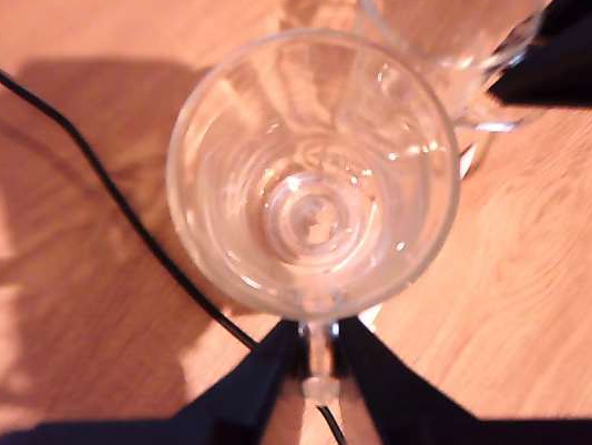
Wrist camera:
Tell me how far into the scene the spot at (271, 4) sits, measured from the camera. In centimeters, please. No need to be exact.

28cm

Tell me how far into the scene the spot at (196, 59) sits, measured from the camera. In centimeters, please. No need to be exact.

27cm

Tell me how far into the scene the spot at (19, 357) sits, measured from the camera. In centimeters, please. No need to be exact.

23cm

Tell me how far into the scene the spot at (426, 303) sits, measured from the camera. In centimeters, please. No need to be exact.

27cm

